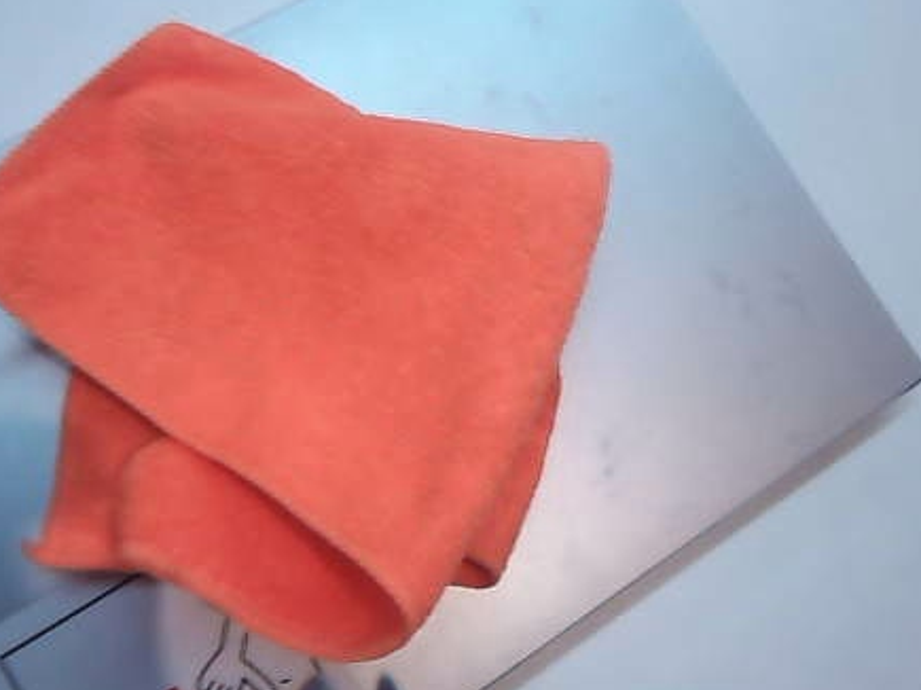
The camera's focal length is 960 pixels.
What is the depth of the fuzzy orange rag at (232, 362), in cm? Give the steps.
Physical span ≈ 15.2 cm
Opposite edges: (171, 579), (312, 87)
Apparent span = √((312 − 171)² + (579 − 87)²) = 512 px
Distance = focal length × physical span / apparent span = 960 × 15.2 / 512 = 28.5 cm
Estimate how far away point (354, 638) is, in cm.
24.5
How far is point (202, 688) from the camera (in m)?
0.294
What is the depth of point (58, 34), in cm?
34.6
